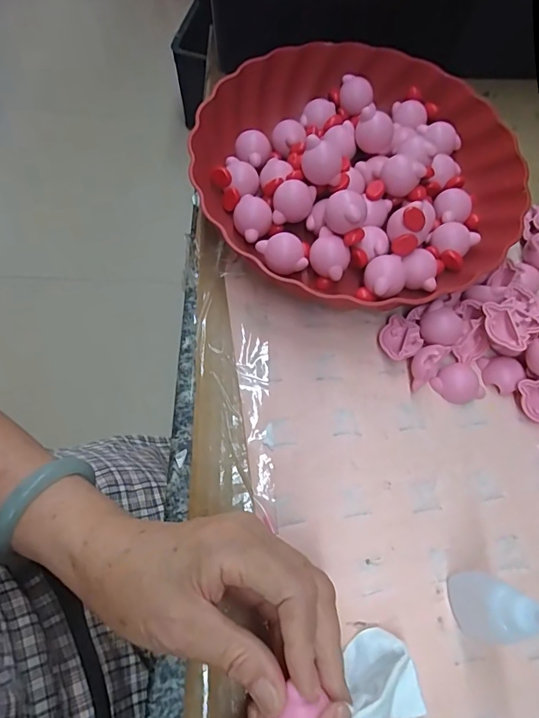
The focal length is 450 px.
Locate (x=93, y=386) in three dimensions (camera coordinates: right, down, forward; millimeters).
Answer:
(-556, 88, 1427)

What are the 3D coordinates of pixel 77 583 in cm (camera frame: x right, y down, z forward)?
(-9.6, 11.3, 22.3)

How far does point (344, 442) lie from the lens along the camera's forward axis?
0.967 ft

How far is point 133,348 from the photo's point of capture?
140.0cm

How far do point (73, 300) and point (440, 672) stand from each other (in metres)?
1.305

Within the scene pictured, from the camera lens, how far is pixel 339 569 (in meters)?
0.261

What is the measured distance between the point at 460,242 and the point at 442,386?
0.113 meters

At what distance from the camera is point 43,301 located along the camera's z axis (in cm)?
129.1

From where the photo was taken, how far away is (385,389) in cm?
31.2

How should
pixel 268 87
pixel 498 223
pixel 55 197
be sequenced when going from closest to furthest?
pixel 498 223, pixel 268 87, pixel 55 197

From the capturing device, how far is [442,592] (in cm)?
26.0

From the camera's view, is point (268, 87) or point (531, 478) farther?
point (268, 87)

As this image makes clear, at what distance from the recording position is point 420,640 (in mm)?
248

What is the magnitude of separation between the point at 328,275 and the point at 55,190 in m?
1.613

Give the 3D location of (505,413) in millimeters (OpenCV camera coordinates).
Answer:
(165, 38, 309)

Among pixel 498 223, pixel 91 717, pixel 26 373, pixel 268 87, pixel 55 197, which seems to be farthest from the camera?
pixel 55 197

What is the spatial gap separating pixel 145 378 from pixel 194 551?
1.276 m

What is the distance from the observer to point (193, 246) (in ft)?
1.165

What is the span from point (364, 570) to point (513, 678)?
99mm

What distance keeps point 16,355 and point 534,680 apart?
142.4cm

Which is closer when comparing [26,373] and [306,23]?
[306,23]

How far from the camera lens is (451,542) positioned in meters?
0.272

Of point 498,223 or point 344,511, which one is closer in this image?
point 344,511
